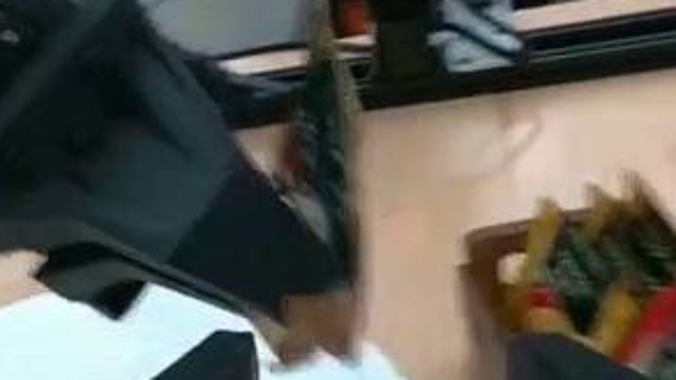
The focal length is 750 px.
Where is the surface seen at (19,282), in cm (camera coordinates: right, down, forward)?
(-20.0, 5.8, 45.9)

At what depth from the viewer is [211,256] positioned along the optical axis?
14.7 centimetres

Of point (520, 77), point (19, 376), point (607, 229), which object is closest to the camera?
point (607, 229)

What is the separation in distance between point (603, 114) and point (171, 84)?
0.401 meters

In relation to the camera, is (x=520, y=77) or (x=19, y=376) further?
(x=520, y=77)

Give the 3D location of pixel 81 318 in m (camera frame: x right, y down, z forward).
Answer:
(-0.143, 0.072, 0.409)

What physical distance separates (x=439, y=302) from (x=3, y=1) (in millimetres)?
262

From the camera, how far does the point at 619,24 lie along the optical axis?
0.576 meters

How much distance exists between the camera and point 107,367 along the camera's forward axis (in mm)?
367

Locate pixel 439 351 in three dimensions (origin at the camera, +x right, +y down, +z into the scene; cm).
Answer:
(4.5, 7.3, 33.5)

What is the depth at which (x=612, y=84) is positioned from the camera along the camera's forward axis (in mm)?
530

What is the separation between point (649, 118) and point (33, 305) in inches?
15.55

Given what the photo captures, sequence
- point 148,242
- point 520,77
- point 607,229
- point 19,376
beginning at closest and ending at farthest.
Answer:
1. point 148,242
2. point 607,229
3. point 19,376
4. point 520,77

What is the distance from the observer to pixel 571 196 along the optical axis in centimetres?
42.1

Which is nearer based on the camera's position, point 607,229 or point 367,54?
point 607,229

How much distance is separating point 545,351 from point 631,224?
17.2 centimetres

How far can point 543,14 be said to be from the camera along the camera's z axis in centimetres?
64.8

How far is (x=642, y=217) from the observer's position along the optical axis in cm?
24.8

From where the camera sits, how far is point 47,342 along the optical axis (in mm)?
397

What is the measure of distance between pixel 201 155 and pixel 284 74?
48.7 centimetres

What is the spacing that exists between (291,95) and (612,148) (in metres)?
0.245

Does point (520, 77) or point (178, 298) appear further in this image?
point (520, 77)

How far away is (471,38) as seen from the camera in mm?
578
